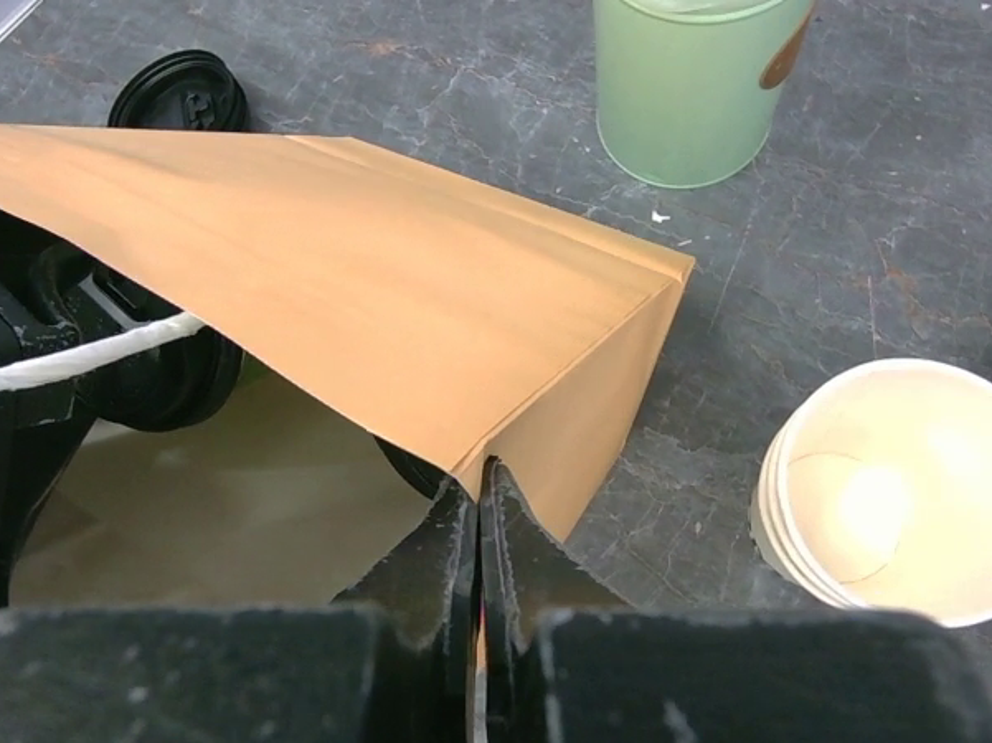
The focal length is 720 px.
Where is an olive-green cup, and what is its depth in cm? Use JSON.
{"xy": [694, 66], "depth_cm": 32.9}
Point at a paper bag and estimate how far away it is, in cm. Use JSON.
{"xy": [454, 309], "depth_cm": 18.2}
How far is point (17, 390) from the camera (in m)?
0.13
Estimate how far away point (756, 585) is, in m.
0.37
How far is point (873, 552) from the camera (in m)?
0.33
